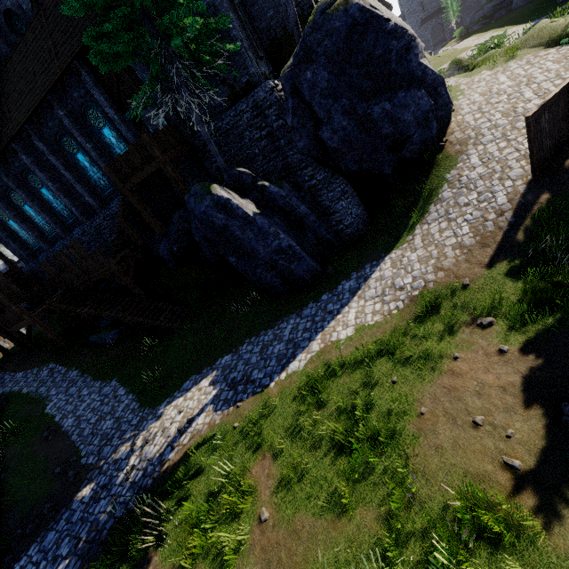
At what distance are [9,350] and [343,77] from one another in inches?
1136

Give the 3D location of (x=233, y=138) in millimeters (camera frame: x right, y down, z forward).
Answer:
(-2634, -7534, 14656)

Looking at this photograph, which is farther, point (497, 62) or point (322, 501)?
point (497, 62)

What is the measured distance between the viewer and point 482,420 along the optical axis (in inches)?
229

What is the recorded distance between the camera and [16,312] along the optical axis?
674 inches

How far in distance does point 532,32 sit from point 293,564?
81.8 feet

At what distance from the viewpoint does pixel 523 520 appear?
14.6 feet

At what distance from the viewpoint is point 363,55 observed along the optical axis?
1026 centimetres

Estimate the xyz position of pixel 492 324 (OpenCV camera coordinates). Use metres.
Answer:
(5.37, 1.04, 7.33)

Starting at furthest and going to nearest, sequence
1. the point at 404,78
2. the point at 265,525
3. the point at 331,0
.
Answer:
the point at 404,78
the point at 331,0
the point at 265,525

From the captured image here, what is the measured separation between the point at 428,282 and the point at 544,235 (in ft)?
10.8

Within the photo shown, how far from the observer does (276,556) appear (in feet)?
19.2

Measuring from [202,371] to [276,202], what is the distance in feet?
27.7

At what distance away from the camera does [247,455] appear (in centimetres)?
809

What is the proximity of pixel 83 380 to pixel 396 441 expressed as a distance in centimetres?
1717

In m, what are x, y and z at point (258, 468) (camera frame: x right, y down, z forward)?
(-0.70, 4.93, 7.61)

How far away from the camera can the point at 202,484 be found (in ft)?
26.6

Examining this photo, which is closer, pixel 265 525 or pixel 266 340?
pixel 265 525

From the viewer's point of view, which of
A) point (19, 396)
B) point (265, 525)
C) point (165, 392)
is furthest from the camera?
point (19, 396)

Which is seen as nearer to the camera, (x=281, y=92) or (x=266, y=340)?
(x=266, y=340)

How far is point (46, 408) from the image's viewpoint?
50.6ft

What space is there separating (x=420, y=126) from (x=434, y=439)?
11.8 meters

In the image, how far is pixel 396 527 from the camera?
526 cm
